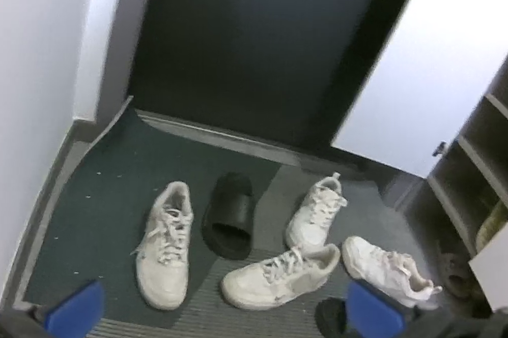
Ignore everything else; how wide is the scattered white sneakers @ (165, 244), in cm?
I'd estimate 10.0 cm.
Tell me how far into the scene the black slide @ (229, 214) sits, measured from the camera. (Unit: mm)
885 mm, roughly.
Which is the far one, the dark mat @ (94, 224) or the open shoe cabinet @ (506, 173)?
The open shoe cabinet is further away.
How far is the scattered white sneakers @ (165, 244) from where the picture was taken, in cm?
The depth is 72.4 cm.
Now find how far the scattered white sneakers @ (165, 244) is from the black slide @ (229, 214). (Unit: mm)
Roughly 211 mm in a straight line.
